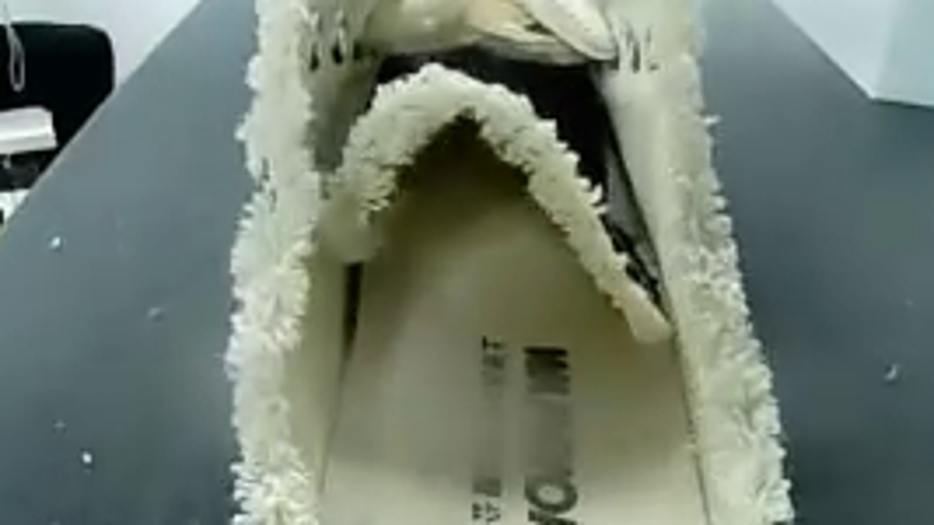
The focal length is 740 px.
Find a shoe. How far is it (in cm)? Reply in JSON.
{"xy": [512, 484], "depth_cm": 12.2}
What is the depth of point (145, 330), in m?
0.19
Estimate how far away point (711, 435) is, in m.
0.10
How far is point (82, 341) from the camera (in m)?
0.18
